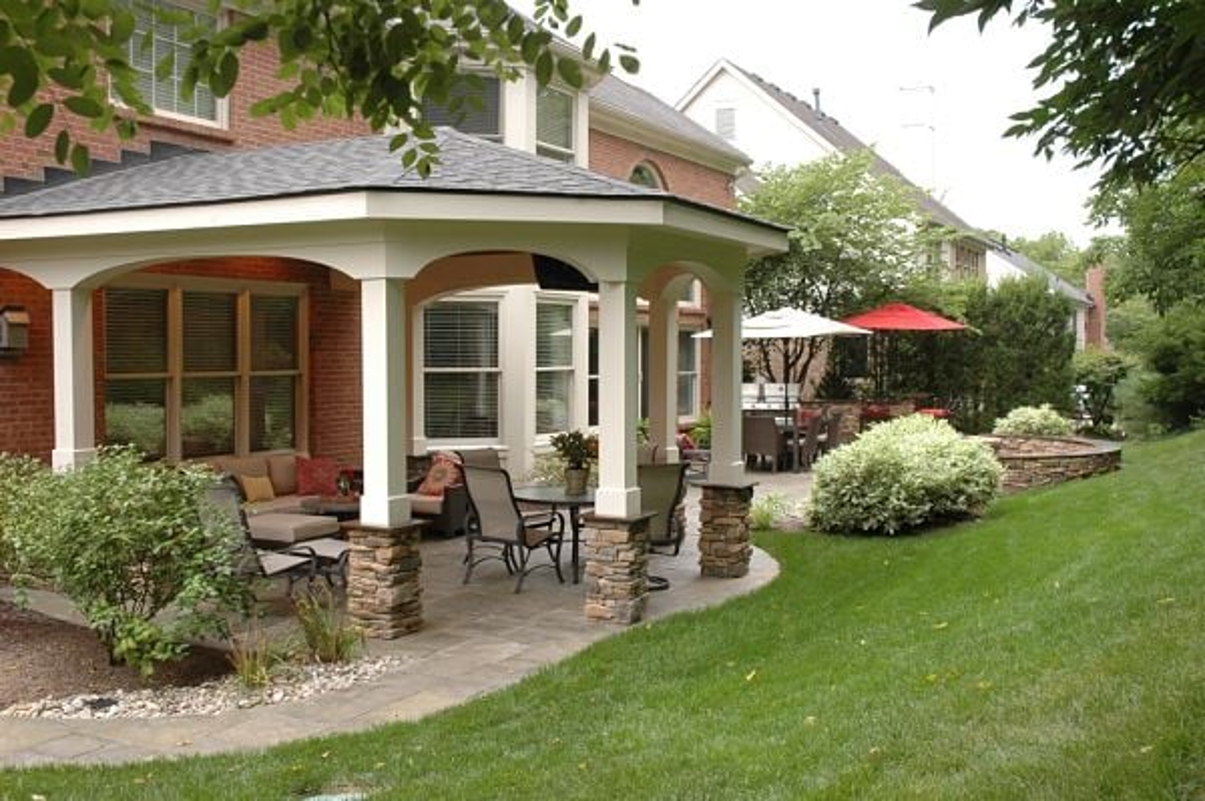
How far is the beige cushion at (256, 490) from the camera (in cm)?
1150.8
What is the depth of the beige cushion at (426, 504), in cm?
1158.6
